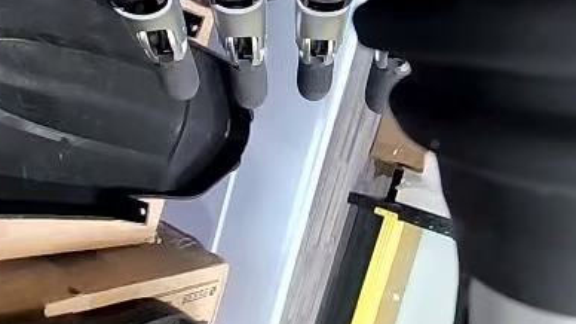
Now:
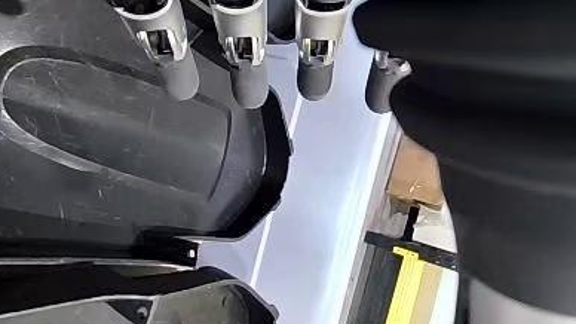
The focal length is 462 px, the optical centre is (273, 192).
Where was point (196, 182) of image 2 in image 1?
[156, 145]
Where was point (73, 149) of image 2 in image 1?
[35, 118]
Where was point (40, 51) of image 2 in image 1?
[0, 32]
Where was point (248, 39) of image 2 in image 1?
on the gripper
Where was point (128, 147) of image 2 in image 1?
[87, 116]
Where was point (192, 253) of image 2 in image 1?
[142, 211]
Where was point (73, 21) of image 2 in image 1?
[29, 3]
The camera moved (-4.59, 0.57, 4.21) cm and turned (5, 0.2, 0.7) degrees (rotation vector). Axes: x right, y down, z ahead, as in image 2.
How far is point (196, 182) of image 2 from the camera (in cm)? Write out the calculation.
In image 1: (156, 145)
Lens distortion: small
Corrected for the turn = (156, 145) rotated by (-5, -0.2, -0.7) degrees = (155, 187)
Parallax in x = 155 - 196 = -41 px
Pixels from centre = 155 - 273 = -118 px
Depth = (focal length * move right - pixels from centre * move ahead) / parallax = (462 * (-4.59) - (-118) * 4.21) / (-41) = (-2120.58 - (-496.78)) / (-41) = -1623.8 / (-41) = 39.6 cm
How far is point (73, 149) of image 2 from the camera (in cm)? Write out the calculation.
In image 1: (35, 118)
Lens distortion: small
Corrected for the turn = (35, 118) rotated by (-5, -0.2, -0.7) degrees = (35, 162)
Parallax in x = 35 - 73 = -38 px
Pixels from centre = 35 - 273 = -238 px
Depth = (focal length * move right - pixels from centre * move ahead) / parallax = (462 * (-4.59) - (-238) * 4.21) / (-38) = (-2120.58 - (-1001.98)) / (-38) = -1118.6 / (-38) = 29.4 cm
